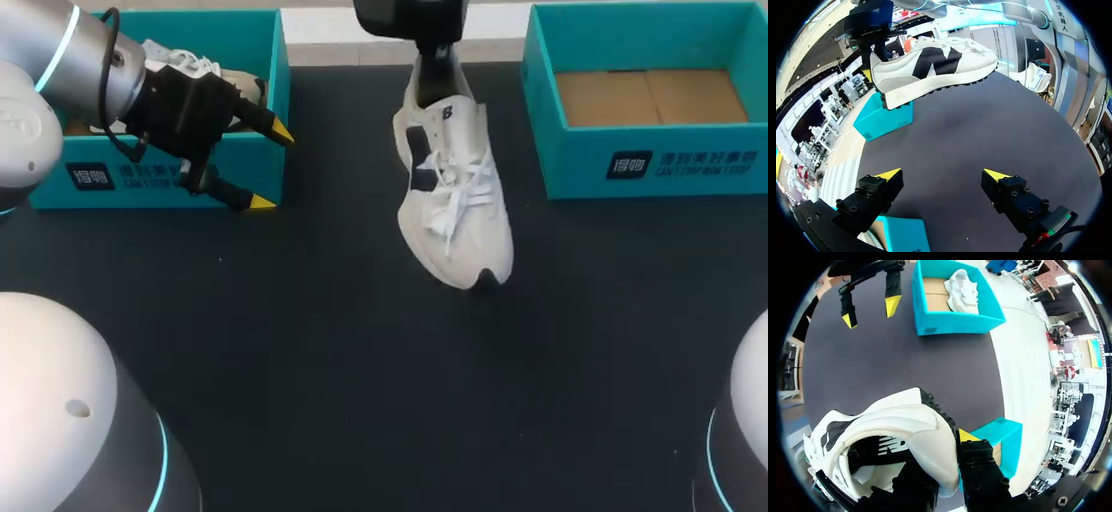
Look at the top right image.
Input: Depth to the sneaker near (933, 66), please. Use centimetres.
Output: Around 16.9 cm
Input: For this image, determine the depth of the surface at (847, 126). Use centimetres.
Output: Around 307.6 cm
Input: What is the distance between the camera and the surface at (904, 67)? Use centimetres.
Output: Around 15.7 cm
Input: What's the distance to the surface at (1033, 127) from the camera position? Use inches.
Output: Around 11.8 in
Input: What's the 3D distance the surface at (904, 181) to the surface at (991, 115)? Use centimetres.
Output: Around 39.1 cm
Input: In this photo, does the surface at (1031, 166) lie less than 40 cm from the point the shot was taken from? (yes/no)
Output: Yes
